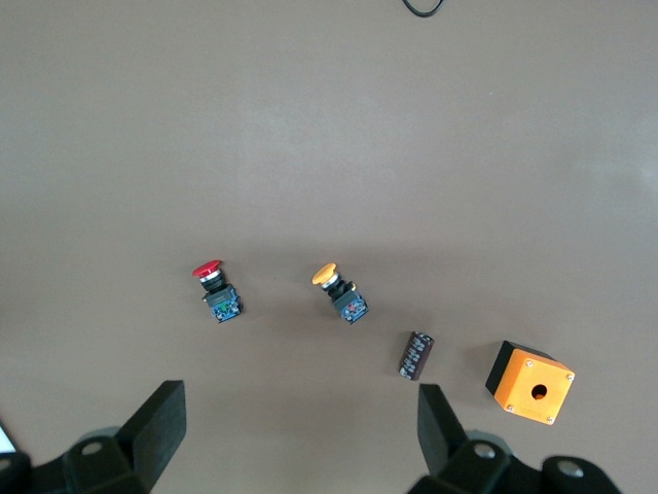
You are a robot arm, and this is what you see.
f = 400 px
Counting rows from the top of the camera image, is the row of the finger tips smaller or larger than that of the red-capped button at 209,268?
larger

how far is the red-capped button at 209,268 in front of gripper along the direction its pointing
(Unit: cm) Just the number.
35.4

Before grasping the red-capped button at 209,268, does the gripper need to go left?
yes

